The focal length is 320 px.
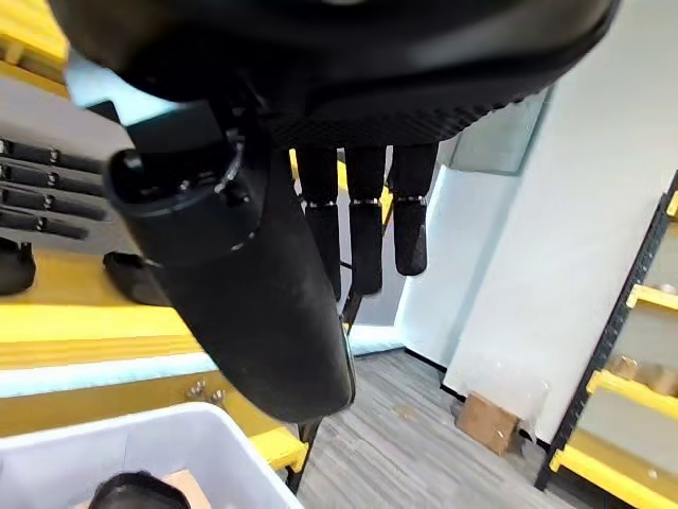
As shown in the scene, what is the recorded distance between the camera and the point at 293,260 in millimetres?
74

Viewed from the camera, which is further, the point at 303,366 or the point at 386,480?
the point at 386,480

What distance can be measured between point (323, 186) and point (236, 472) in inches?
20.39

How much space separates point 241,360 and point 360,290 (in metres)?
0.092

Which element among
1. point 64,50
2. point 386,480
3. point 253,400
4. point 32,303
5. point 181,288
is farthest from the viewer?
point 386,480

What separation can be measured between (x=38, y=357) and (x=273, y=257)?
1.935 feet

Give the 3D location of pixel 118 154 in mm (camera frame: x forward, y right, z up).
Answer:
(61, -42, 21)

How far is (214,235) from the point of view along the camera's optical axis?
6.3 centimetres

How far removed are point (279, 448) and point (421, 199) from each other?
795 millimetres

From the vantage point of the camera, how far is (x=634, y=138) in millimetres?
1533

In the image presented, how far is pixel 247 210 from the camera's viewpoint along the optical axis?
0.204 ft

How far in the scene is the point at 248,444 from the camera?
50.7cm

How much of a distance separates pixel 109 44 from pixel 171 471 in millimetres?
588

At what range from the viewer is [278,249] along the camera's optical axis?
70 mm

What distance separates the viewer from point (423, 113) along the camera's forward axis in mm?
63

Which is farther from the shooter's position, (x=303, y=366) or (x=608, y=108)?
(x=608, y=108)

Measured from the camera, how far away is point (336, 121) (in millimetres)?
68

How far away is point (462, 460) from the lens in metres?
1.445

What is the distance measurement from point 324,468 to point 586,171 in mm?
1879

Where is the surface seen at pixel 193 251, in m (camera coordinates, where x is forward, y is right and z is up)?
(0.064, -0.029, 0.002)

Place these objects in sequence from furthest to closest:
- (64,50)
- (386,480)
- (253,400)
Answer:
(386,480)
(64,50)
(253,400)

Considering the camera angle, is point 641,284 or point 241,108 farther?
point 641,284

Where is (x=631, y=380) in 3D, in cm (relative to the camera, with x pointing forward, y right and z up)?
(137.8, 127.8, -51.5)
